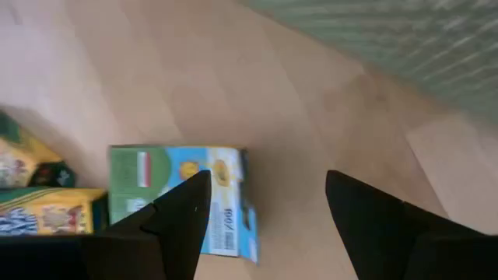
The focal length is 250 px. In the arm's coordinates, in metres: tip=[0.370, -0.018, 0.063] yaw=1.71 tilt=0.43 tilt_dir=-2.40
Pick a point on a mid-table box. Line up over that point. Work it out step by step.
Mid-table box: pixel (138, 179)
Where the gripper would land: (288, 164)
Gap right in the picture: about -0.101 m
Gap up in the picture: about -0.011 m
Picture right, in the arm's axes = (cos(yaw), sin(yaw)) = (cos(1.71), sin(1.71)) = (-0.139, 0.990)
Picture up, in the arm's axes = (-sin(yaw), cos(yaw)) = (-0.990, -0.139)
Move = gap right * picture right + gap up * picture up = -0.101 * (-0.139, 0.990) + (-0.011) * (-0.990, -0.139) = (0.025, -0.098) m
Goal = tip + move = (0.370, -0.018) + (0.025, -0.098) = (0.395, -0.116) m
Length of the move = sqrt(0.025^2 + (-0.098)^2) = 0.101 m
Lined up before the move (within 0.02 m)? 0.101 >= 0.02, so no
